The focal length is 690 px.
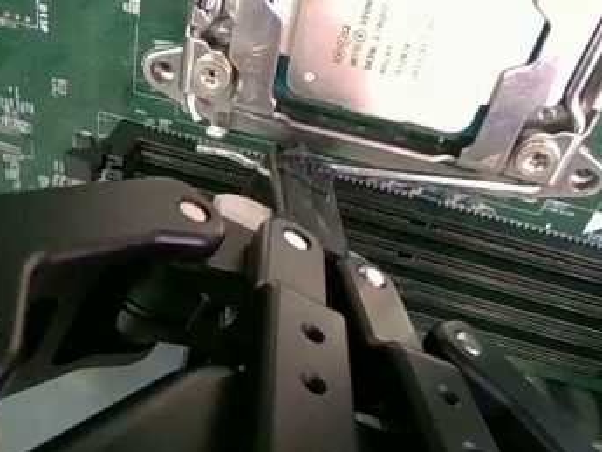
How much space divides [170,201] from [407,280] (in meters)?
0.079

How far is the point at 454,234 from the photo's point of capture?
165mm

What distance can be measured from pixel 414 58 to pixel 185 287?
2.47 inches

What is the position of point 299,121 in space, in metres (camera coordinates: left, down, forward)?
(0.001, -0.022, 0.150)

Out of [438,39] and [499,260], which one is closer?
[438,39]

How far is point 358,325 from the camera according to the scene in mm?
114

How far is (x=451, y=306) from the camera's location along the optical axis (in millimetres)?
177

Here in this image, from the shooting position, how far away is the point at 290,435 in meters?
0.074

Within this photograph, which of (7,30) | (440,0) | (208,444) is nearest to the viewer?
(208,444)

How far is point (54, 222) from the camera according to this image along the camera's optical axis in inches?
3.68

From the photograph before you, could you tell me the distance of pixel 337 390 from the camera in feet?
0.284

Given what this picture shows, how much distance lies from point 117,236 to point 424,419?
0.161 feet

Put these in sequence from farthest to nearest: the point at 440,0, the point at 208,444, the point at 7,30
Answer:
the point at 7,30 → the point at 440,0 → the point at 208,444

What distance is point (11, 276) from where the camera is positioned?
80 millimetres

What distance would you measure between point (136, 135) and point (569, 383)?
0.131m

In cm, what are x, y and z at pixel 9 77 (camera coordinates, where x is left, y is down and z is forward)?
(7.1, -3.6, 16.2)

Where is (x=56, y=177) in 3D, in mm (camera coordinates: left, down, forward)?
(65, -13, 179)

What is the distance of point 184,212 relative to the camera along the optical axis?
0.370 ft

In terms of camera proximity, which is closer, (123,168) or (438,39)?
(438,39)

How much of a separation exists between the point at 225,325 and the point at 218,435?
0.032 metres

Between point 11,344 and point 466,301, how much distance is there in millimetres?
126

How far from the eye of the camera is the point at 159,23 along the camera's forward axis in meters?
0.147

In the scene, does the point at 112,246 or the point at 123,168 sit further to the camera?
the point at 123,168
